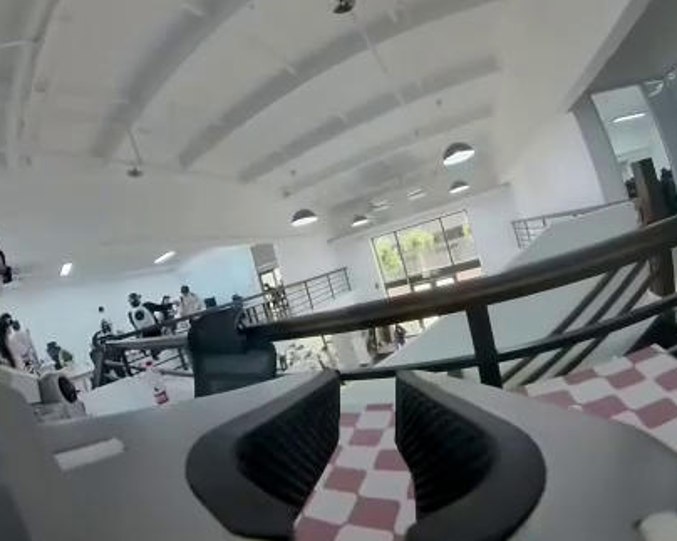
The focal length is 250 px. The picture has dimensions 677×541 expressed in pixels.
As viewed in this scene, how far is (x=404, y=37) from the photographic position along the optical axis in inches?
88.45

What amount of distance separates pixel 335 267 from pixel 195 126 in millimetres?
4031

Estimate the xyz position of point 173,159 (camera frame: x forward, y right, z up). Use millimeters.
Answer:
(3737, -2862, 1806)

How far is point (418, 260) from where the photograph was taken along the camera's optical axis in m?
5.461

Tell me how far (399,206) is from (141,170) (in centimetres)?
498.4

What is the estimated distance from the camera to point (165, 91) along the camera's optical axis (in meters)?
2.271

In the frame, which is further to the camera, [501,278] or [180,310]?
[180,310]

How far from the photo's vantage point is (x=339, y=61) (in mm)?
2467

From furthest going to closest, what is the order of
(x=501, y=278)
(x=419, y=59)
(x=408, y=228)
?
(x=408, y=228)
(x=419, y=59)
(x=501, y=278)

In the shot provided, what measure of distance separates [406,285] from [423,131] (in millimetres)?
3305

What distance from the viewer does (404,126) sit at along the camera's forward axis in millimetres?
4094

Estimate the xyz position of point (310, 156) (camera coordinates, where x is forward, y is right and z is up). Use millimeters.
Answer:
(4584, -567, 2179)

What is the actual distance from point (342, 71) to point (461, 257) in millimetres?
4187

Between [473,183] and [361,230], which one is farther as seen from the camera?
[361,230]

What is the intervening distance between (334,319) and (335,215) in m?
5.415

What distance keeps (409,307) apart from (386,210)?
531.0cm

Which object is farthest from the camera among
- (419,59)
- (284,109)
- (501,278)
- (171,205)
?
(171,205)

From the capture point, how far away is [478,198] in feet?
15.394

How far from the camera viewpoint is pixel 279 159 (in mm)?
4483

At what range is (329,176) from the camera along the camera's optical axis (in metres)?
5.132

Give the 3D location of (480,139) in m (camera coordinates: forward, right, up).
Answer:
(4.371, 2.940, 2.720)

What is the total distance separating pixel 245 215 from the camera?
4890 mm

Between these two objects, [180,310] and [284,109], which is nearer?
[284,109]
